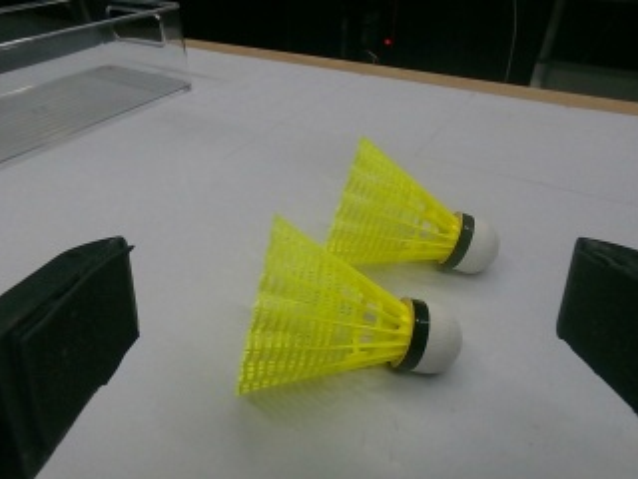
- Report the depth value at the spot at pixel [603, 430].
- About 14.9 centimeters.
- Which of the spot at pixel [314, 340] and the spot at pixel [282, 144] is the camera farther from?
- The spot at pixel [282, 144].
- what depth is the spot at pixel [262, 366] at
- About 13.7 centimeters.
- From where this photo was taken, how far away is the spot at pixel [268, 436]?
- About 14.8 centimeters.
- From this vantage point, how far off is the spot at pixel [150, 116]?
- About 37.8 centimeters.
- Checking: how far is the spot at pixel [633, 146] from my camera right now?
- About 31.7 centimeters.
- What is the Euclidean distance between the spot at pixel [262, 366] and the spot at pixel [282, 144]?
- About 22.4 centimeters.
